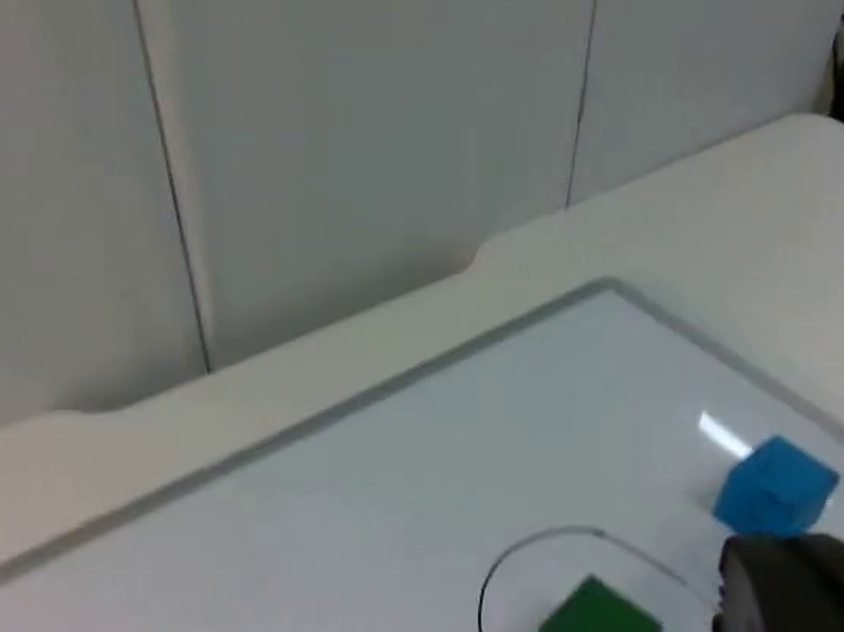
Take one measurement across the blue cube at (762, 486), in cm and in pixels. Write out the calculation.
Physical size ~ 6.3 cm
Opposite edges: (734, 468), (815, 521)
Size in the image = sqrt((815 - 734)**2 + (521 - 468)**2) = 97 px
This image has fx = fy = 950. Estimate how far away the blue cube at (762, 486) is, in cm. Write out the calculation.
Depth = focal length * physical size / size in the image = 950 * 6.3 / 97 = 61.7 cm
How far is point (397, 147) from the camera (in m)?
0.77
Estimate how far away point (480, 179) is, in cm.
85.6
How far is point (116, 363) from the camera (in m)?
0.73
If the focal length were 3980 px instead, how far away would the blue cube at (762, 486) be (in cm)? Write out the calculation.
Depth = focal length * physical size / size in the image = 3980 * 6.3 / 97 = 258.5 cm
